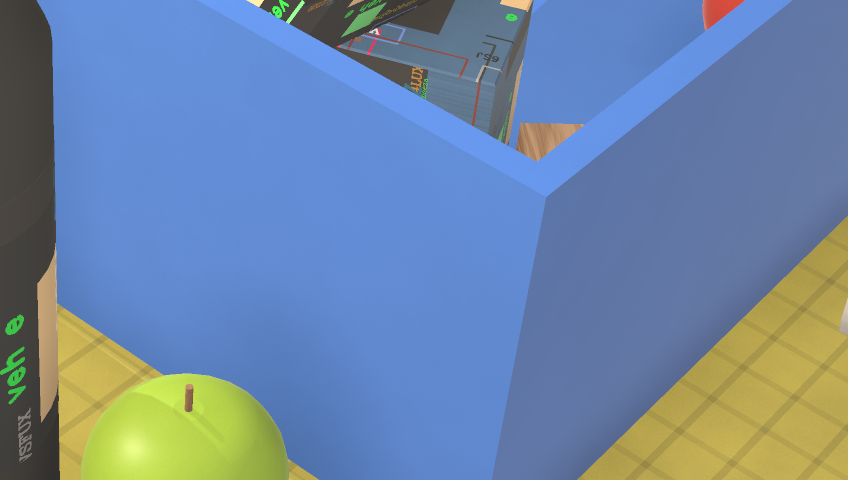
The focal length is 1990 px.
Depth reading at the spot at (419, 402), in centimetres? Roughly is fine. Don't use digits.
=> sixty-four centimetres
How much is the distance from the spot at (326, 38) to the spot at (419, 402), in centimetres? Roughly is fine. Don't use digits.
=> sixteen centimetres
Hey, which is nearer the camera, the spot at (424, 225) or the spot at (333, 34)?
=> the spot at (424, 225)
